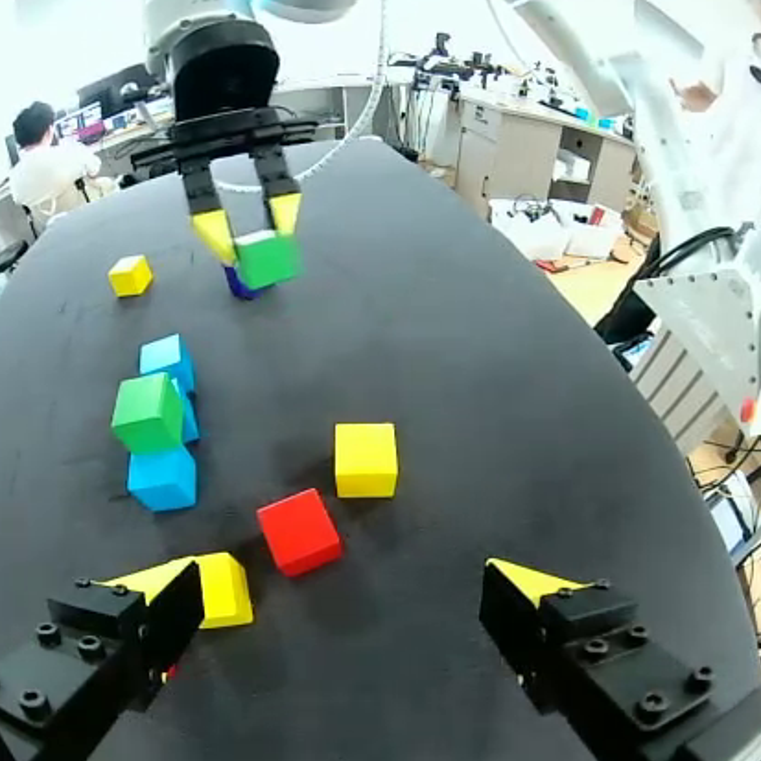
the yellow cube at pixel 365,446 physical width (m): 0.03
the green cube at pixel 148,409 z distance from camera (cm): 18
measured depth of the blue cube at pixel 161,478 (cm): 19
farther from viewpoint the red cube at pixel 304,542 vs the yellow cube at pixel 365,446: yellow cube
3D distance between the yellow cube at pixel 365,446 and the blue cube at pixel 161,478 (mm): 108
